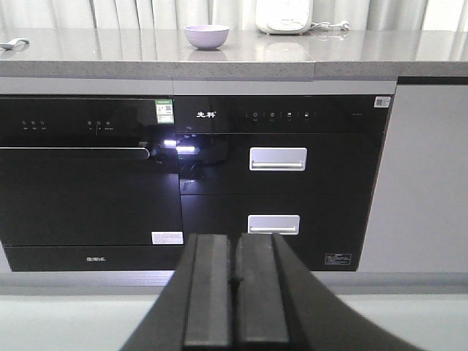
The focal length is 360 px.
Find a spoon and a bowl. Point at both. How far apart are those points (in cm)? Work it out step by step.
Spoon: at (9, 45), depth ≈ 103.0 cm
Bowl: at (205, 36), depth ≈ 101.1 cm
Difference across the image ≈ 55.7 cm
Depth difference = 103.0 - 101.1 = 1.9 cm
Distance = √(difference across the image² + depth difference²) = √(55.7² + 1.9²) = 55.7 cm
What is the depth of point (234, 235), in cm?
116.5
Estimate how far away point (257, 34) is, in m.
1.355
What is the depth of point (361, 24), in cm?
147.1
